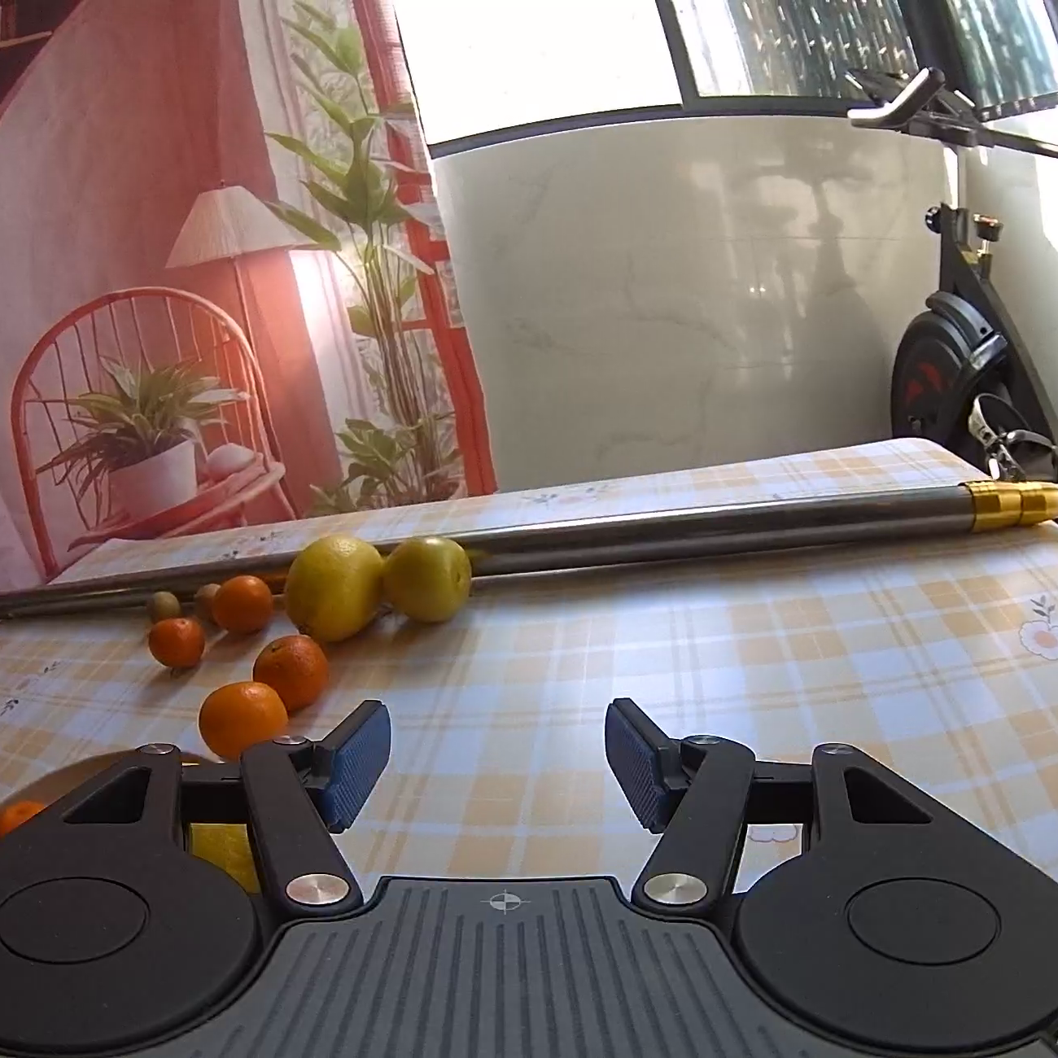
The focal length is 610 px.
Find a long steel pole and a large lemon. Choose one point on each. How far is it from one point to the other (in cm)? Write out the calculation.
Long steel pole: pixel (722, 531), depth ≈ 31.4 cm
Large lemon: pixel (333, 582), depth ≈ 30.6 cm
Difference in the image plane ≈ 20.8 cm
Depth difference = 31.4 − 30.6 = 0.8 cm
Distance = √(difference in the image plane² + depth difference²) = √(20.8² + 0.8²) = 20.8 cm
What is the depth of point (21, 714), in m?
0.314
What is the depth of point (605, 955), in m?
0.048
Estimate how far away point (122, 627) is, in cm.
40.3
